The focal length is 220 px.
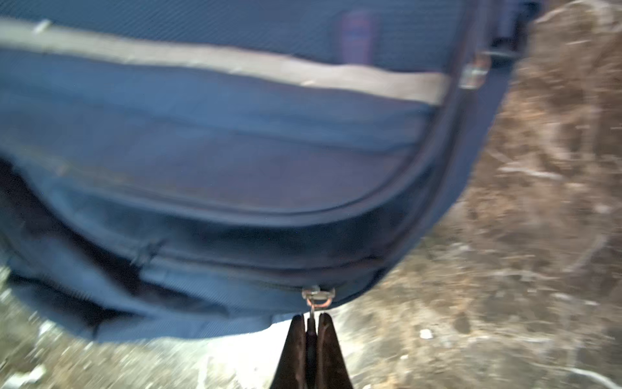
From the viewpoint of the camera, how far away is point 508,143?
6.92 inches

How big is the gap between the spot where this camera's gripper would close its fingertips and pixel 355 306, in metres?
0.093

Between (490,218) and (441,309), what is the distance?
0.260ft

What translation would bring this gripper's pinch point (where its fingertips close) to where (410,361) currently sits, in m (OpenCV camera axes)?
(0.081, 0.069, 0.078)

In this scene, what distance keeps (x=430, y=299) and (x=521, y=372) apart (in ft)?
0.290

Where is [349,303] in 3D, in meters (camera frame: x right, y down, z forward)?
(0.034, 0.077, 0.175)

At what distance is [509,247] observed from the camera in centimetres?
17.4

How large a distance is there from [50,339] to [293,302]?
0.216 meters

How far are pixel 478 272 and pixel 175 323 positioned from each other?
0.767ft

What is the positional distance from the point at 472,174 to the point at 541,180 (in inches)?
2.16

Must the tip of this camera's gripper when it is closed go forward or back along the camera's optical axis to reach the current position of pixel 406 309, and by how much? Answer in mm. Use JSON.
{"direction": "forward", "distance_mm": 79}

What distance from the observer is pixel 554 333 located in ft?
0.564

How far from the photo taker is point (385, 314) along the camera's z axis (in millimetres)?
174

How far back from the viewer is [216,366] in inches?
6.88

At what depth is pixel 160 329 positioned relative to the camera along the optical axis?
0.530 ft

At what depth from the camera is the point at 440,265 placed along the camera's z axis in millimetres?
175

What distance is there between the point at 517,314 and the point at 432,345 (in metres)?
0.071

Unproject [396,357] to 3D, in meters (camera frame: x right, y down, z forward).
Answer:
(0.070, 0.117, 0.173)

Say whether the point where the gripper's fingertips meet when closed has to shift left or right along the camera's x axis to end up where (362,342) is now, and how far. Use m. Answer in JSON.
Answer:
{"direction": "right", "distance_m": 0.043}

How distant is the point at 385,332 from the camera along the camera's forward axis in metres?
0.174

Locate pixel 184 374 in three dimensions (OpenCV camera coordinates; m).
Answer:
(-0.099, 0.131, 0.175)

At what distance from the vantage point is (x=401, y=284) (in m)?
0.175
